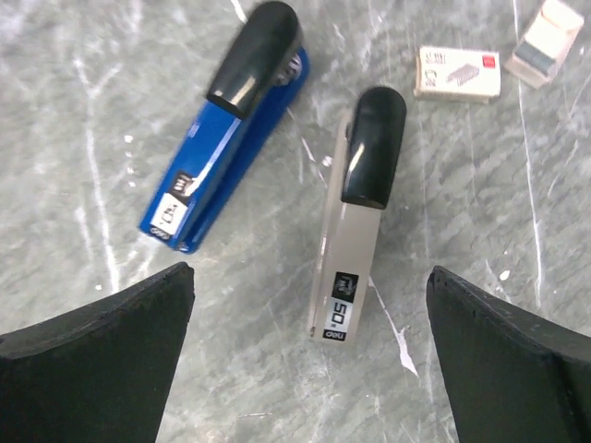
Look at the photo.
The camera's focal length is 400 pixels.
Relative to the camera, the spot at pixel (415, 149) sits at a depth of 26.4cm.
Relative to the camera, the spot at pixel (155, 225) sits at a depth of 22.5cm.
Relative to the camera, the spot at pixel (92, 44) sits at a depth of 26.5cm.
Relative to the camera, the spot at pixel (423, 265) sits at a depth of 26.0cm.
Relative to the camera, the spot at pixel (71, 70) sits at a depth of 26.4cm.
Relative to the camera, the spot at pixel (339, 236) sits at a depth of 21.4cm.
